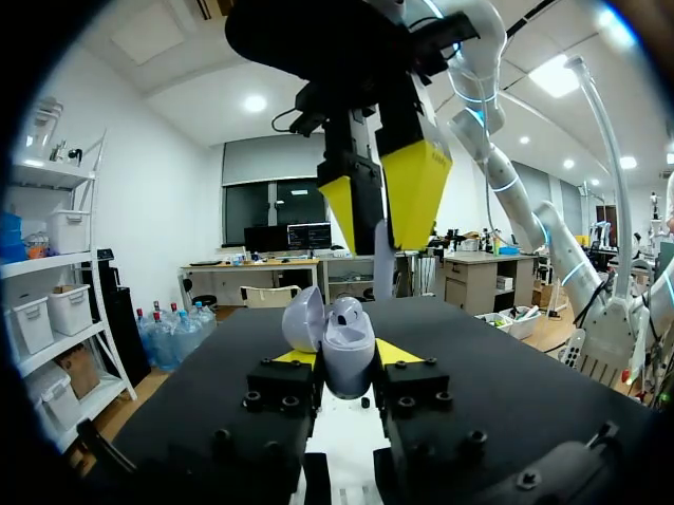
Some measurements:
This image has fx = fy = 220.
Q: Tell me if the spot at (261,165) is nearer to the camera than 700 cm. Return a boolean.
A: True
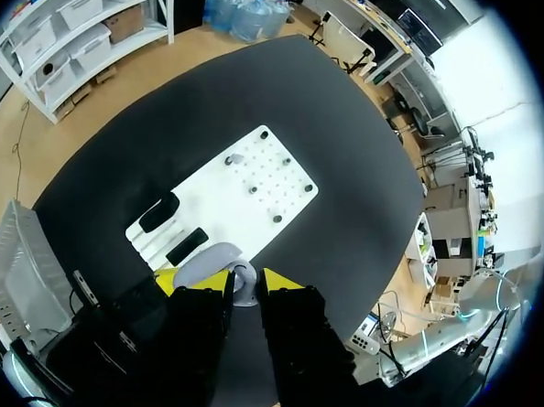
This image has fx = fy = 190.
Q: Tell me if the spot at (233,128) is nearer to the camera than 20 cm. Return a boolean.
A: False
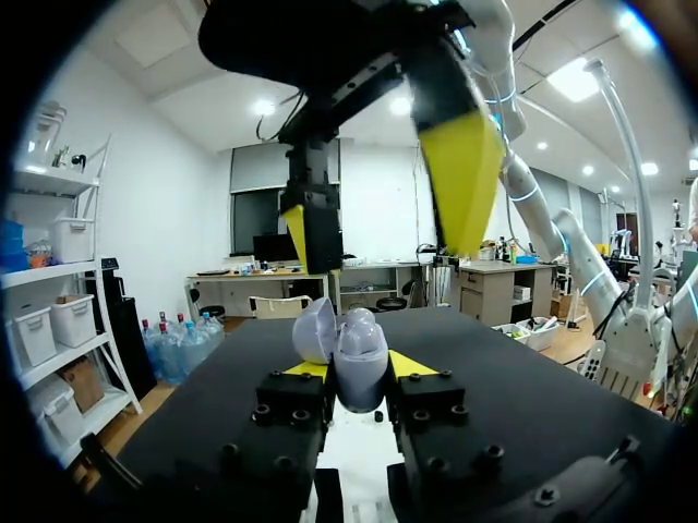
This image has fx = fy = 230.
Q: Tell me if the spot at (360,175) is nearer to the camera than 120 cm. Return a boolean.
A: False
